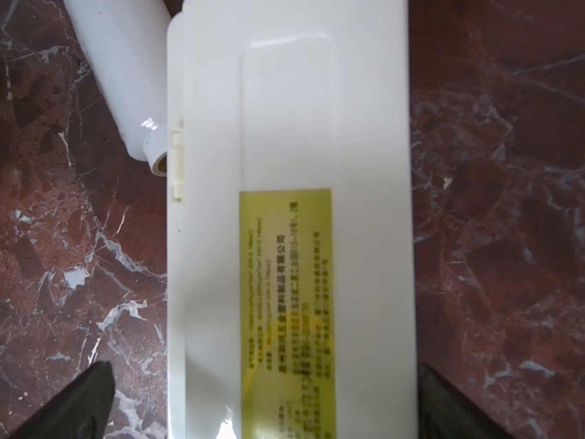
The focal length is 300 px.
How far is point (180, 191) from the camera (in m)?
0.103
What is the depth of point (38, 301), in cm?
22.5
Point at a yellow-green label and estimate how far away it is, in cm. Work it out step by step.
Position in the image: (285, 219)
Opposite edges: (241, 329), (334, 328)
Size in pixels = sqrt((334 - 241)**2 + (329 - 328)**2) = 93 px
Real size ~ 2.9 cm
Distance = focal length * real size / size in pixels = 300 * 2.9 / 93 = 9.4 cm
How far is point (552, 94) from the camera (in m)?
0.156
